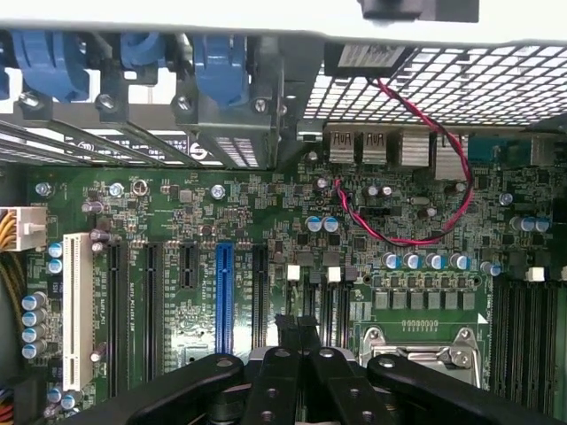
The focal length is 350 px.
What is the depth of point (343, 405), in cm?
7.6
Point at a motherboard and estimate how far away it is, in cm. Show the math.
Location: (207, 256)
Edge pixels: (29, 291), (548, 263)
Span in the image = √((548 − 29)² + (291 − 263)²) = 520 px
Physical span ≈ 30.6 cm
Distance from the camera = focal length × physical span ÷ span in the image = 350 × 30.6 ÷ 520 = 20.6 cm
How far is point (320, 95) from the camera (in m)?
0.130
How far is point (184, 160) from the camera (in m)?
0.176
